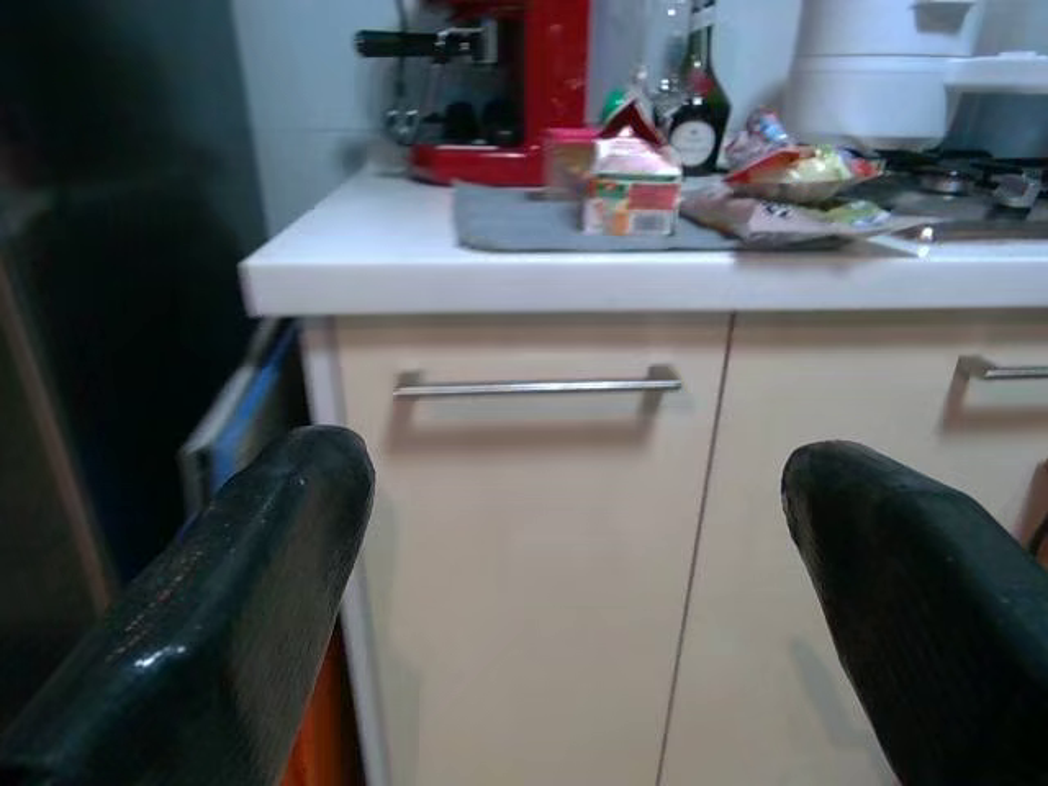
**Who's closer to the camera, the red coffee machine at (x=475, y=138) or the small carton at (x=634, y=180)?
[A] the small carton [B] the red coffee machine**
[A] the small carton

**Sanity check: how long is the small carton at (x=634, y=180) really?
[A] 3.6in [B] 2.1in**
[A] 3.6in

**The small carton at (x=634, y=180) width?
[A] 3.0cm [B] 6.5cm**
[B] 6.5cm

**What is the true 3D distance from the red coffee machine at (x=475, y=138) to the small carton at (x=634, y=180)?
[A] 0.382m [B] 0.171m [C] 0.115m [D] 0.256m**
[A] 0.382m

